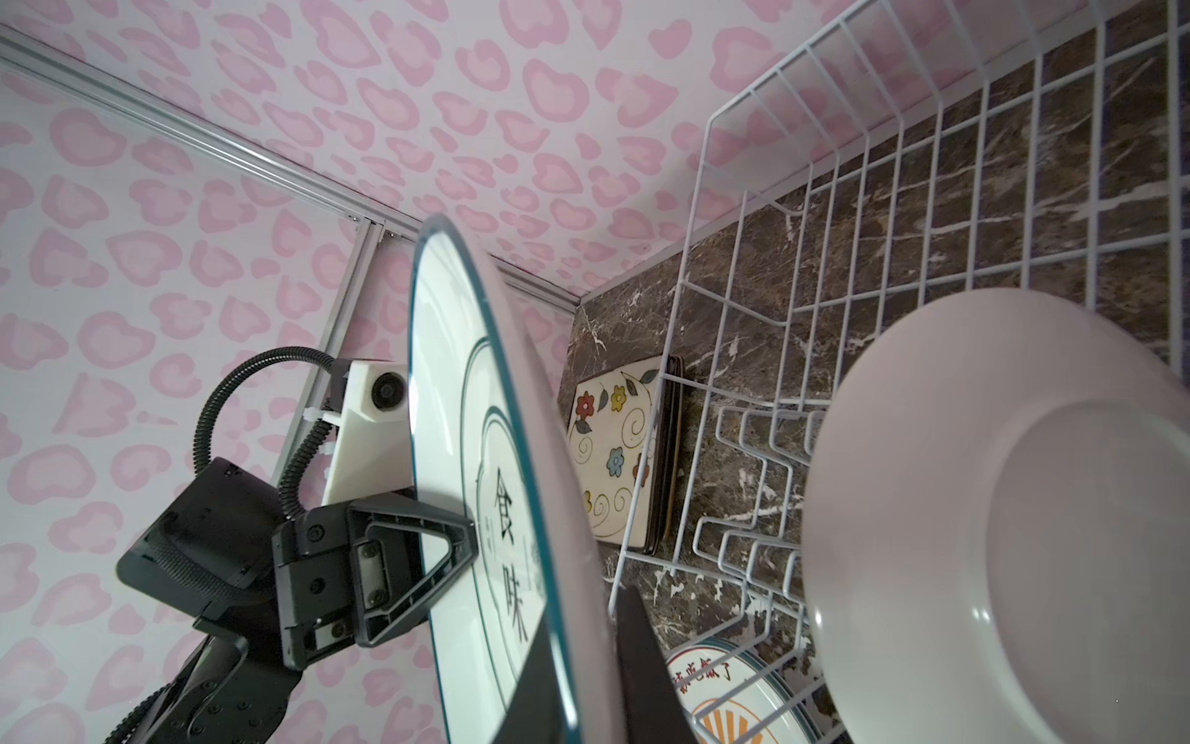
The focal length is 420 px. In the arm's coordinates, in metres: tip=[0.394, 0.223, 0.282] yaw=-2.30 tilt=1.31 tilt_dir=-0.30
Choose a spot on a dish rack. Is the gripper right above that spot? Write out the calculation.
Dish rack: at (919, 141)
Where the gripper would land: (834, 629)
Error right in the picture ≈ 0.086 m
Error up in the picture ≈ 0.327 m
Picture right, in the arm's axes = (cos(yaw), sin(yaw)) = (cos(-2.30), sin(-2.30)) = (-0.666, -0.746)
Picture up, in the arm's axes = (-sin(yaw), cos(yaw)) = (0.746, -0.666)
Move = error right × picture right + error up × picture up = 0.086 × (-0.666, -0.746) + 0.327 × (0.746, -0.666) = (0.187, -0.282) m
New position = tip + move = (0.394, 0.223) + (0.187, -0.282) = (0.581, -0.059) m
Distance to move = √(0.187² + (-0.282)²) = 0.338 m
Lined up (within 0.02 m)? 0.338 ≥ 0.02, so no
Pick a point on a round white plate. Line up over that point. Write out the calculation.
Round white plate: at (733, 719)
Where the gripper would land: (834, 629)
Error right in the picture ≈ -0.196 m
Error up in the picture ≈ -0.037 m
Picture right, in the arm's axes = (cos(yaw), sin(yaw)) = (cos(-2.30), sin(-2.30)) = (-0.666, -0.746)
Picture up, in the arm's axes = (-sin(yaw), cos(yaw)) = (0.746, -0.666)
Move = error right × picture right + error up × picture up = -0.196 × (-0.666, -0.746) + (-0.037) × (0.746, -0.666) = (0.103, 0.171) m
New position = tip + move = (0.394, 0.223) + (0.103, 0.171) = (0.497, 0.394) m
Distance to move = √(0.103² + 0.171²) = 0.200 m
Already lined up (within 0.02 m)? 0.200 ≥ 0.02, so no
